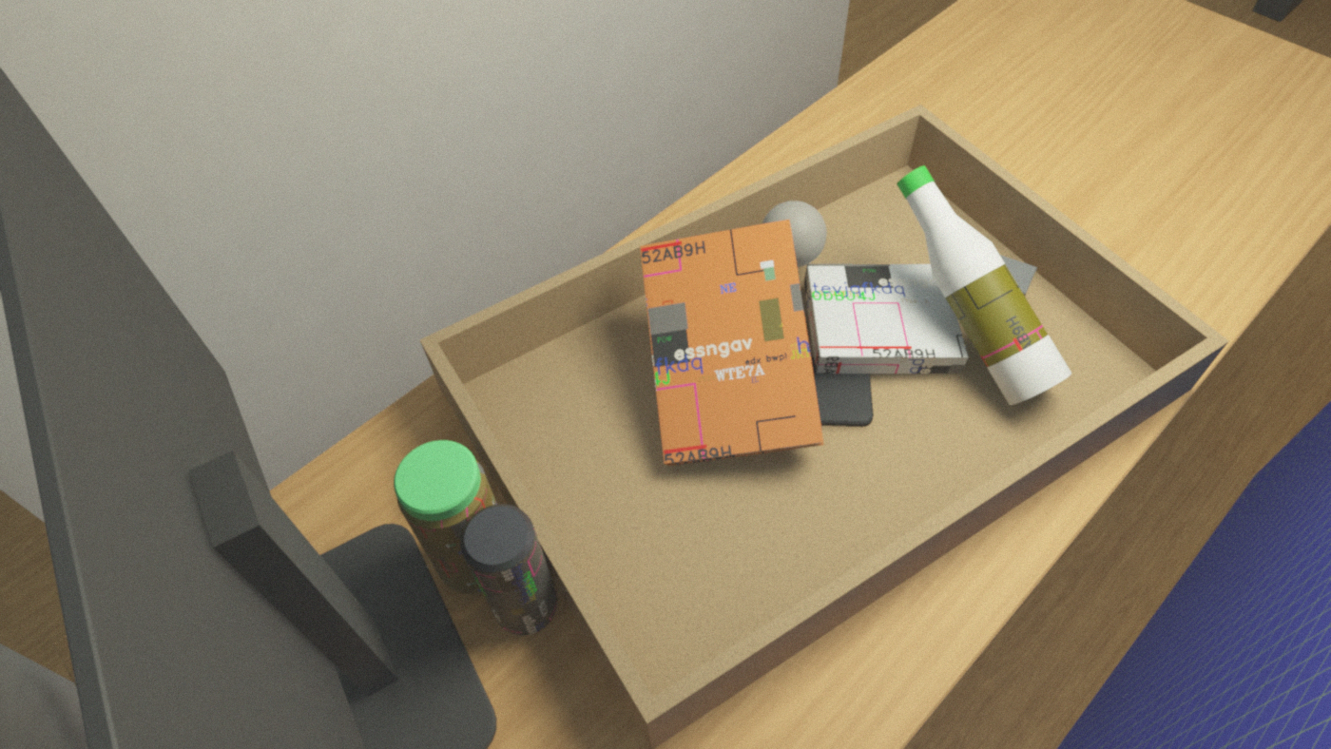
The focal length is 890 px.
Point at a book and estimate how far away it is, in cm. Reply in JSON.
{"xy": [729, 345], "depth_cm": 79.2}
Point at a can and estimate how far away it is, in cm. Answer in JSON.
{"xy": [510, 568], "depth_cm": 61.8}
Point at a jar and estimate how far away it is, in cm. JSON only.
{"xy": [442, 505], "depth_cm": 62.8}
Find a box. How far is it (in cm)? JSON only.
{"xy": [881, 320], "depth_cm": 85.5}
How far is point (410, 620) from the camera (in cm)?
72.3
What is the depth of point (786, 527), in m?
0.768
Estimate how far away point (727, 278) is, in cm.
80.4
